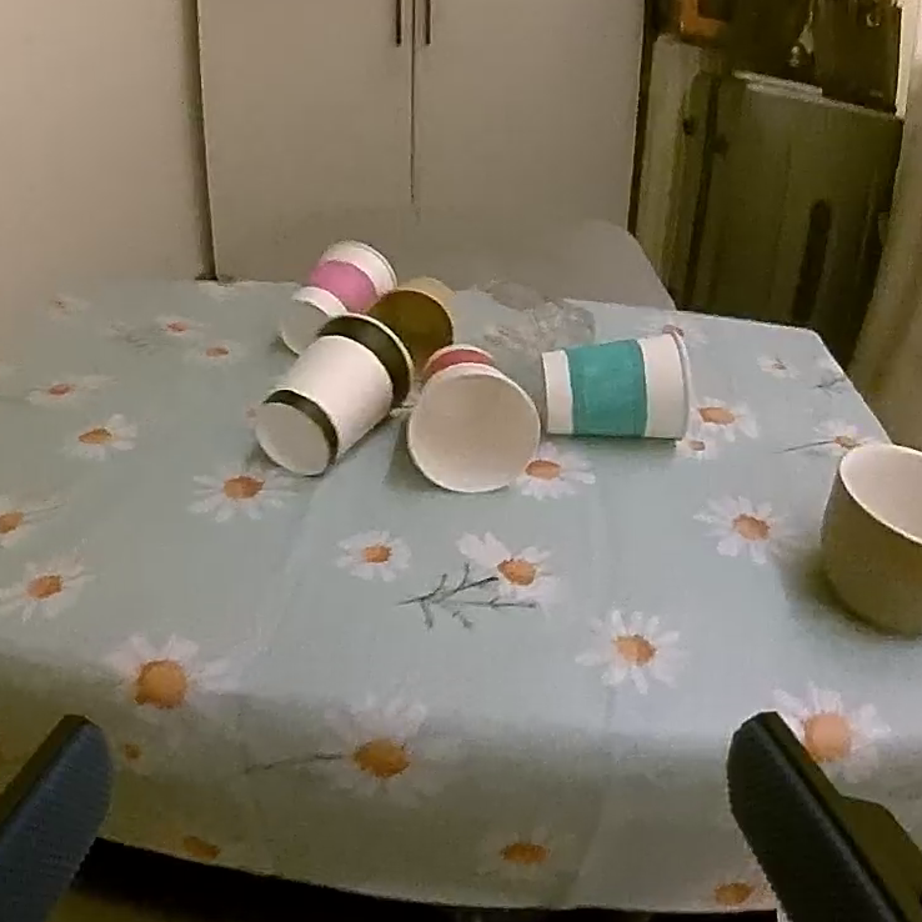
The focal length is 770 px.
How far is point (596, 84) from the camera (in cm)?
146.6
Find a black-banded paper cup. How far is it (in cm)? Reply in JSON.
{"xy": [350, 374], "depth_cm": 46.1}
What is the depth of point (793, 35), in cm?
96.5
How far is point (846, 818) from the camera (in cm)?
7.7
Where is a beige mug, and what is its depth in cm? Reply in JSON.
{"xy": [906, 577], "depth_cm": 32.1}
